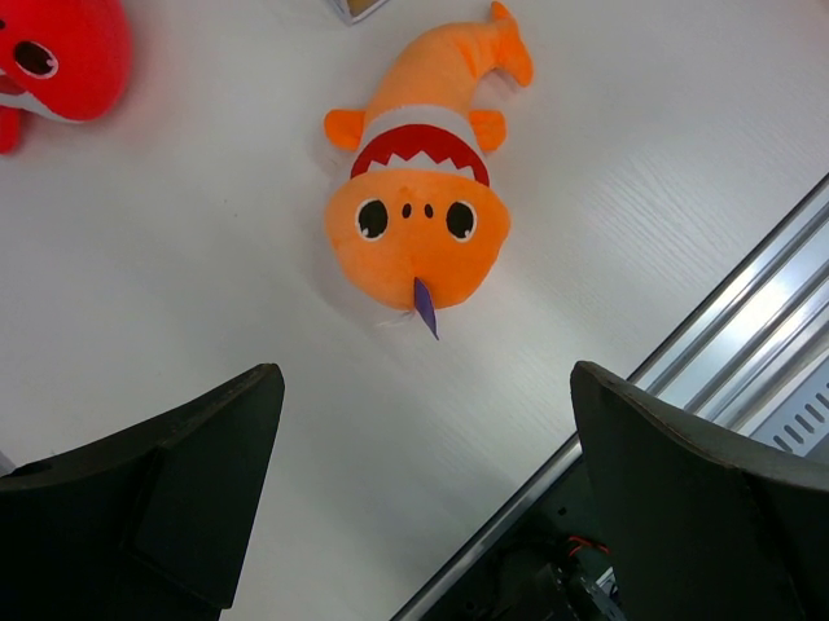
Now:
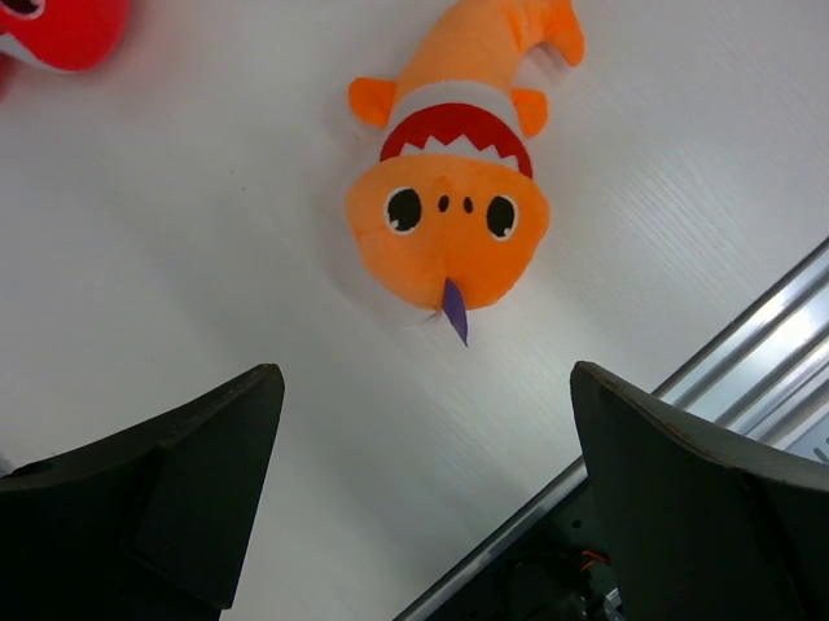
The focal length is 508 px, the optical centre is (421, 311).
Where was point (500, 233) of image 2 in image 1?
[461, 235]
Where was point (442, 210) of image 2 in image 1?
[405, 216]
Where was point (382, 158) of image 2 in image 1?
[352, 175]
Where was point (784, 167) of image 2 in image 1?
[728, 164]
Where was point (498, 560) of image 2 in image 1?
[490, 552]
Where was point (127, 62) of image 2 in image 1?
[130, 111]
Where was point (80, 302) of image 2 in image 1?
[92, 326]
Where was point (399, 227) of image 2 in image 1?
[369, 234]
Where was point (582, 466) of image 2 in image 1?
[564, 456]
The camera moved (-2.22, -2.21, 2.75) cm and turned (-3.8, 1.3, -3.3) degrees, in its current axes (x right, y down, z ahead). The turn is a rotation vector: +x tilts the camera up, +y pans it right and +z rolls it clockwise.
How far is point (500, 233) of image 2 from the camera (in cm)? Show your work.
Match in image 1: (461, 235)
Lens distortion: small
With the camera's turn undone = (461, 235) rotated by (3.8, -1.3, 3.3) degrees = (455, 202)
Parallax in x = 455 - 500 = -45 px
Pixels from centre = 455 - 421 = 34 px
Depth = (focal length * move right - pixels from centre * move ahead) / parallax = (508 * (-2.22) - 34 * 2.75) / (-45) = (-1127.76 - 93.5) / (-45) = -1221.26 / (-45) = 27.1 cm
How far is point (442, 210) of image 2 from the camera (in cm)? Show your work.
Match in image 1: (405, 216)
Lens distortion: small
With the camera's turn undone = (405, 216) rotated by (3.8, -1.3, 3.3) degrees = (400, 179)
Parallax in x = 400 - 442 = -42 px
Pixels from centre = 400 - 421 = -21 px
Depth = (focal length * move right - pixels from centre * move ahead) / parallax = (508 * (-2.22) - (-21) * 2.75) / (-42) = (-1127.76 - (-57.75)) / (-42) = -1070.01 / (-42) = 25.5 cm
